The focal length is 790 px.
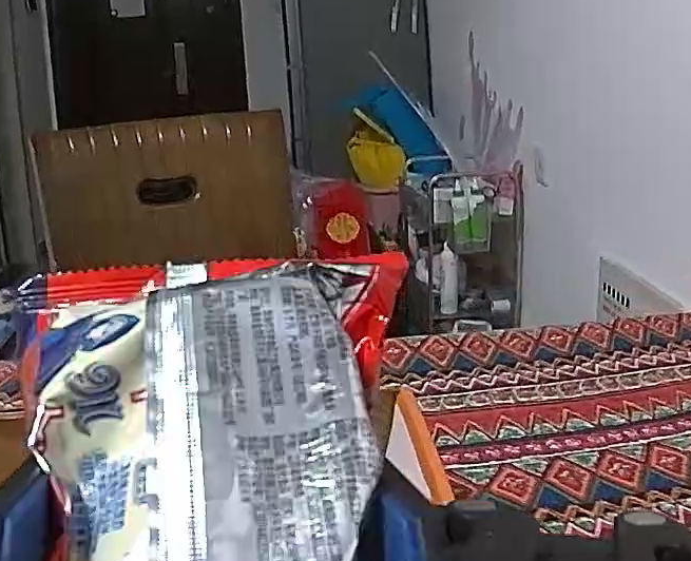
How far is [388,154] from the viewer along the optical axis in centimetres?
259.0

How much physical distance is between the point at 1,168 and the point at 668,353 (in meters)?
3.586

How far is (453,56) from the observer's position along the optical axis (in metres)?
2.602

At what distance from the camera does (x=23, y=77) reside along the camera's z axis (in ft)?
12.829

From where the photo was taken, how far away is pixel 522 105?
6.468ft

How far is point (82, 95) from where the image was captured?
450.6 cm

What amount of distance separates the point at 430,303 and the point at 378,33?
128.7cm

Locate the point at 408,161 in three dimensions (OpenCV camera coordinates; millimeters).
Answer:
(216, -393, 2609)

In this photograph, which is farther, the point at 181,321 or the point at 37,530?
the point at 181,321

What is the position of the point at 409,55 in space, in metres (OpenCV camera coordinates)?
(0.266, -0.866, 2.961)

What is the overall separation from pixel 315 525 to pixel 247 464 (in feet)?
0.050

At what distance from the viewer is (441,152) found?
2588mm

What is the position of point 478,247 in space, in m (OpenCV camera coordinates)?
(0.337, -0.083, 1.966)

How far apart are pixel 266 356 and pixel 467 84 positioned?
246.0 cm

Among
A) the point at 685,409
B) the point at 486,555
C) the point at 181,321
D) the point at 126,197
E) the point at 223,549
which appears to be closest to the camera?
the point at 486,555

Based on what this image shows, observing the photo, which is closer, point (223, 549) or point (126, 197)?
point (223, 549)

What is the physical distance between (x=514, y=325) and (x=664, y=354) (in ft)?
5.023

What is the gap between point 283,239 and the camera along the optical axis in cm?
119.0

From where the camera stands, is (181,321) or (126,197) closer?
(181,321)

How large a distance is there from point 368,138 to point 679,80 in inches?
62.29

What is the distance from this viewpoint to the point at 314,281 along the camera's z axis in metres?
0.151

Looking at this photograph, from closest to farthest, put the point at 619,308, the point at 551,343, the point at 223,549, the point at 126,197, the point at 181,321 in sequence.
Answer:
1. the point at 223,549
2. the point at 181,321
3. the point at 551,343
4. the point at 126,197
5. the point at 619,308

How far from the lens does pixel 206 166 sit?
3.823 feet
